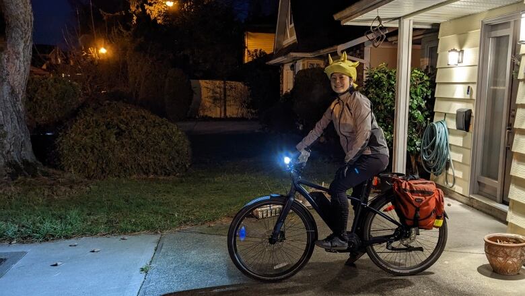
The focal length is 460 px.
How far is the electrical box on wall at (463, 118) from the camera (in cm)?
625.8
